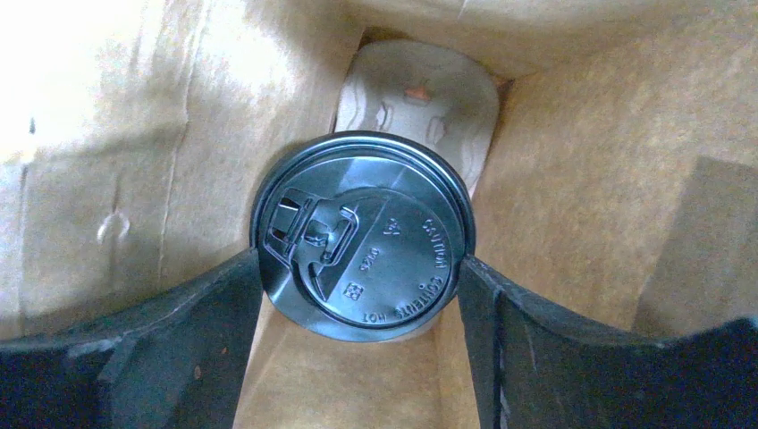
Give me the width of the lid, please. Give it in inches. 3.2 in
I want to know how far the lid is from the camera. Give it in inches. 5.5 in
